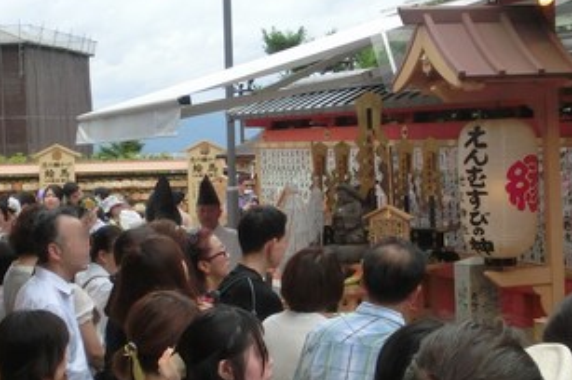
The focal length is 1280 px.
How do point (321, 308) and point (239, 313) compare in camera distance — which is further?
point (321, 308)

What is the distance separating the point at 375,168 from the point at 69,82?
24360 mm

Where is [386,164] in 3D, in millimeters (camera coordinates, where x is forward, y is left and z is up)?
(13704, -1081, 270)

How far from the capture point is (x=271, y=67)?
1232 cm

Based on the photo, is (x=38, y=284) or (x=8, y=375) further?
(x=38, y=284)

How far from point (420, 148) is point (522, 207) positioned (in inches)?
137

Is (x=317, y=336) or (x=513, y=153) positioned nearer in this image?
(x=317, y=336)

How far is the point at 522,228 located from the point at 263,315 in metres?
4.46

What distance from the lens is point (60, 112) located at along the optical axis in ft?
118

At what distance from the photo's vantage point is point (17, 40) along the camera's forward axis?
34423mm

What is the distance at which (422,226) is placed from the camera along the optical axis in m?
13.3

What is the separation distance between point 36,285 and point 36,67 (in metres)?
29.6

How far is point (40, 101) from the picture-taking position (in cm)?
3505

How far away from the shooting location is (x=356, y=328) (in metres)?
4.48

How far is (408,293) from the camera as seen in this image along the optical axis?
455 cm

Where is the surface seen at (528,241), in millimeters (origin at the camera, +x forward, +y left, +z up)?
(10003, -1901, -402)

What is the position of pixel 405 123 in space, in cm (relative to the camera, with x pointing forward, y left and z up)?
(1446, -135, 75)

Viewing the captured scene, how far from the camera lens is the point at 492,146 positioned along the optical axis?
32.4 ft

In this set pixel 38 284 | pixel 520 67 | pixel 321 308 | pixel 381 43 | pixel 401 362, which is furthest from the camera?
pixel 381 43

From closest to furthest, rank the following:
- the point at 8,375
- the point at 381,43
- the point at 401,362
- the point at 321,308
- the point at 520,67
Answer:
the point at 401,362, the point at 8,375, the point at 321,308, the point at 520,67, the point at 381,43

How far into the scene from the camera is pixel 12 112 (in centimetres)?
3477

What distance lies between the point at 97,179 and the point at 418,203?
11959 millimetres

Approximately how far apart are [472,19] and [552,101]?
907 millimetres
